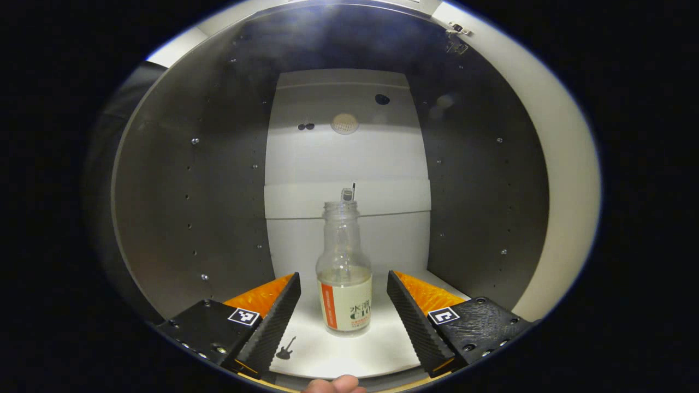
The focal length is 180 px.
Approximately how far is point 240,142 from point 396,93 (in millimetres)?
365

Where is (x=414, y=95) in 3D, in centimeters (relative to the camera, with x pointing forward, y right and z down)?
(32.8, 16.1, -28.5)

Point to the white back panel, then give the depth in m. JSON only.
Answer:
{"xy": [344, 153], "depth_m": 0.325}

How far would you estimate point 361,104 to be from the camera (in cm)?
33.4

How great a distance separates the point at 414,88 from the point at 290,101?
29.6 centimetres

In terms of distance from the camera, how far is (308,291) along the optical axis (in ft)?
0.93

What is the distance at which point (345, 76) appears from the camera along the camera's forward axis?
1.096 ft

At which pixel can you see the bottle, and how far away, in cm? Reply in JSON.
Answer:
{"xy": [344, 273], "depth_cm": 14.8}

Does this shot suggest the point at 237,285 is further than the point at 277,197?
No

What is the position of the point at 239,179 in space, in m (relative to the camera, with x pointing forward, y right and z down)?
(0.222, -0.160, -0.034)

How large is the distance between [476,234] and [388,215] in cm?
16.9

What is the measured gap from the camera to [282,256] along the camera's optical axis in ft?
1.02

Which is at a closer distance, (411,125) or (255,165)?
(255,165)

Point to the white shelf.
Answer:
(349,349)

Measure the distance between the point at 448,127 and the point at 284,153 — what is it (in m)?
0.31

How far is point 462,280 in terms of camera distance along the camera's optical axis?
213mm

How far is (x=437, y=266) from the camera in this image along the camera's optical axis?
0.980ft

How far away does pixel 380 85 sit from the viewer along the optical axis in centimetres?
33.9

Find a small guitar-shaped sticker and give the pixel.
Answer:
(284,351)

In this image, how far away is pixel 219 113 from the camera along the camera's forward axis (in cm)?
15.0

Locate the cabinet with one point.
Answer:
(190,180)

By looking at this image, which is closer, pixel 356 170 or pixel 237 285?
pixel 237 285
